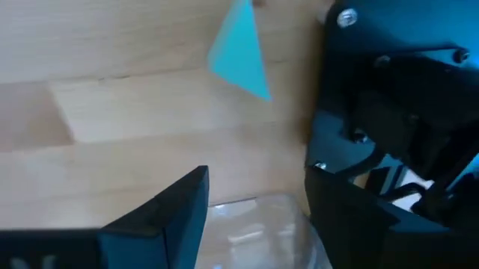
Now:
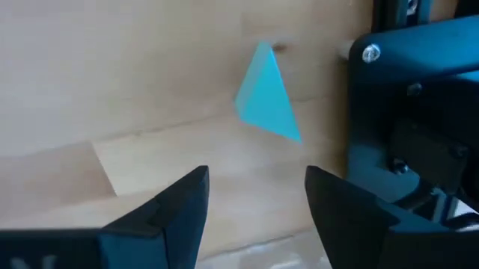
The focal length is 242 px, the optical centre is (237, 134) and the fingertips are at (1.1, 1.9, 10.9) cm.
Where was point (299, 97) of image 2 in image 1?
[272, 58]
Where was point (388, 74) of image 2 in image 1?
[360, 43]
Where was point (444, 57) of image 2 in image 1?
[413, 32]
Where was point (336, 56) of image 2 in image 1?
[313, 18]
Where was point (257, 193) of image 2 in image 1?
[224, 153]
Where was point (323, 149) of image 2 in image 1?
[291, 114]
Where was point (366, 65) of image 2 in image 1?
[340, 30]
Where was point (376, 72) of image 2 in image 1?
[349, 39]
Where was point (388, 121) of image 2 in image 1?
[354, 91]
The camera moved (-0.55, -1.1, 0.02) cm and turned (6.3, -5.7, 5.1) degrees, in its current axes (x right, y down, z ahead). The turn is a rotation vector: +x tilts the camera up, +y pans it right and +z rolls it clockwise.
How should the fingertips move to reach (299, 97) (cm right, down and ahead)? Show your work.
Match in image 1: (272, 58)
Lens distortion: small
Corrected for the turn = (272, 58) rotated by (-6.3, 5.7, -5.1) degrees = (290, 81)
Shift in y = 81 - 97 = -16 px
Pixels from centre = 81 - 134 = -53 px
Depth = (focal length * move down - pixels from centre * move ahead) / shift = (242 * (-1.1) - (-53) * 0.02) / (-16) = (-266.2 - (-1.06)) / (-16) = -265.14 / (-16) = 16.6 cm
Right of the camera = (x - centre x) * depth / focal length = (299 - 237) * 16.6 / 242 = 4.3 cm
Down from the camera = (y - centre y) * depth / focal length = (97 - 134) * 16.6 / 242 = -2.5 cm
Offset = (right, down, depth) - fingertips = (4.3, -2.5, 16.6) - (1.1, 1.9, 10.9) = (3.2, -4.4, 5.7) cm
Is that point where the fingertips would close? no
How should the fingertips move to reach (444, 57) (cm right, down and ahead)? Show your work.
Match in image 1: (413, 32)
Lens distortion: small
Corrected for the turn = (413, 32) rotated by (-6.3, 5.7, -5.1) degrees = (434, 39)
Shift in y = 39 - 57 = -18 px
Pixels from centre = 39 - 134 = -95 px
Depth = (focal length * move down - pixels from centre * move ahead) / shift = (242 * (-1.1) - (-95) * 0.02) / (-18) = (-266.2 - (-1.9)) / (-18) = -264.3 / (-18) = 14.7 cm
Right of the camera ~ 12.7 cm
Down from the camera ~ -4.8 cm
Offset = (right, down, depth) - fingertips = (12.7, -4.8, 14.7) - (1.1, 1.9, 10.9) = (11.6, -6.7, 3.8) cm
Is that point where the fingertips would close? no
